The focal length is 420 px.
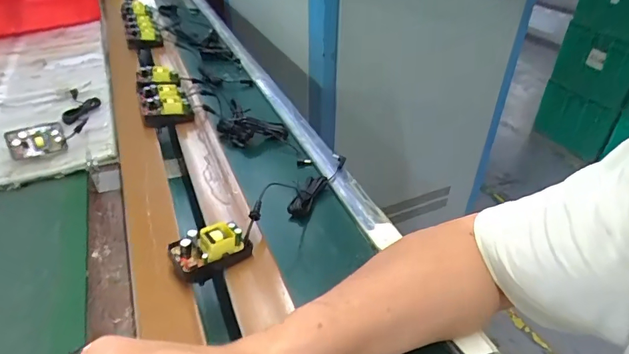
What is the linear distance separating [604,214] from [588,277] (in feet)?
0.155

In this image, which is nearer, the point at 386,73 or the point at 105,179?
the point at 105,179

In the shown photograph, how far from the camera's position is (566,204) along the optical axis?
1.057 feet

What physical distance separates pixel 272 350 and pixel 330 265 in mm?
249

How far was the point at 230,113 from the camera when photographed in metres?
0.701

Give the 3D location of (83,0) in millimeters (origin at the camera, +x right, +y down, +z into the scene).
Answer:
(-622, -476, 1127)

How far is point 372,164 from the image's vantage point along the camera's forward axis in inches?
52.44

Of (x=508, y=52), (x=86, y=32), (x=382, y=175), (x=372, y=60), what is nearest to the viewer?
(x=372, y=60)

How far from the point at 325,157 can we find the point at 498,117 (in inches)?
40.20

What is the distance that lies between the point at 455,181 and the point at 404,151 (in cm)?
25.7

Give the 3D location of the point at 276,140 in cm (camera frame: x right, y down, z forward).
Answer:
(-6.2, -6.0, 67.5)

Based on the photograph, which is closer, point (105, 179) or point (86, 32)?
point (105, 179)

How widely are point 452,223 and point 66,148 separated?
0.564 metres

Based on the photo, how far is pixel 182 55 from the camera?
0.904 metres

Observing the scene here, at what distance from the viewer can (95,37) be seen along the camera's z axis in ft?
3.458

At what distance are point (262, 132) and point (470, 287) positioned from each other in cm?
42.0

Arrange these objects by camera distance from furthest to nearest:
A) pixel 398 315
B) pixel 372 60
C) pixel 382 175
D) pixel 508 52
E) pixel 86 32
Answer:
pixel 382 175 → pixel 508 52 → pixel 86 32 → pixel 372 60 → pixel 398 315

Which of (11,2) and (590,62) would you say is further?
(590,62)

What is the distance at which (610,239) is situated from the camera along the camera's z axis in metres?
0.286

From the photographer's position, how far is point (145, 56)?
883 millimetres

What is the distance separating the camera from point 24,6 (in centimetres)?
103.4

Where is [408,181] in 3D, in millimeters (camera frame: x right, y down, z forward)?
(316, 15, 1404)

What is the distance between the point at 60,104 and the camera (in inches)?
29.48
